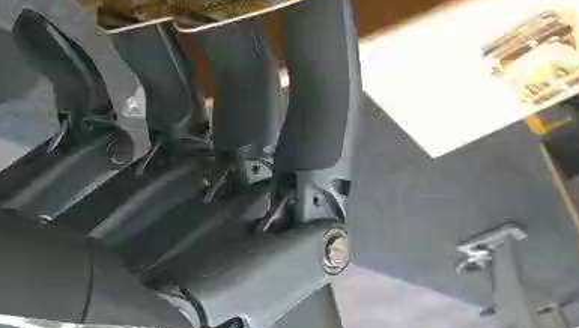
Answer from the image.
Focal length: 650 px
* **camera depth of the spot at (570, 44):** 0.453m
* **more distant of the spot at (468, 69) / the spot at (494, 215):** the spot at (494, 215)
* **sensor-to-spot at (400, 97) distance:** 0.489m
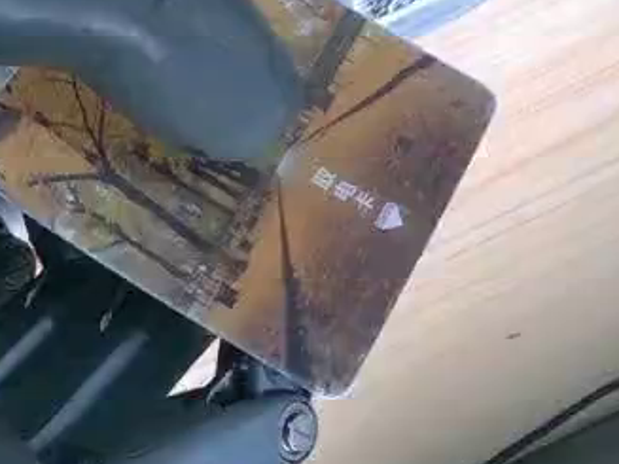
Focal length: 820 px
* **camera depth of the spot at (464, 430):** 0.372m
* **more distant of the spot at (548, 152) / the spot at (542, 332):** the spot at (542, 332)
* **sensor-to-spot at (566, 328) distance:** 0.340m
